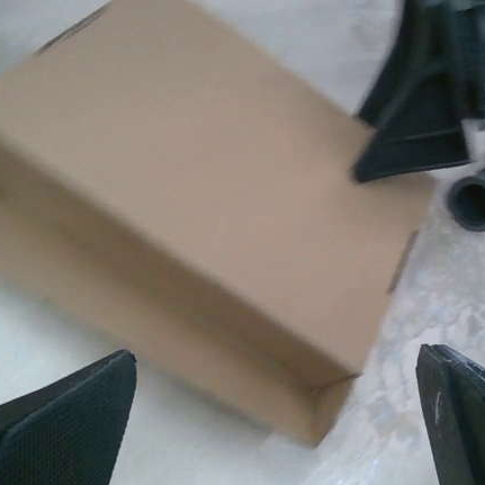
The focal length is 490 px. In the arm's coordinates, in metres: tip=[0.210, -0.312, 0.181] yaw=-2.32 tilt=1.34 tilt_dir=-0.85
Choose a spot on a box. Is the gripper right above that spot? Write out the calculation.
Box: at (186, 191)
Going straight down, the gripper lands at: (176, 436)
Error right in the picture ≈ -0.023 m, after correcting for the viewing angle (in raw pixels, the point is right of the landing spot)
Error up in the picture ≈ 0.126 m
Picture right, in the arm's axes = (cos(yaw), sin(yaw)) = (cos(-2.32), sin(-2.32)) = (-0.681, -0.732)
Picture up, in the arm's axes = (-sin(yaw), cos(yaw)) = (0.732, -0.681)
Move = error right × picture right + error up × picture up = -0.023 × (-0.681, -0.732) + 0.126 × (0.732, -0.681) = (0.108, -0.069) m
New position = tip + move = (0.210, -0.312) + (0.108, -0.069) = (0.318, -0.381) m
Length of the move = √(0.108² + (-0.069)²) = 0.128 m
Lined up (within 0.02 m)? 0.128 ≥ 0.02, so no
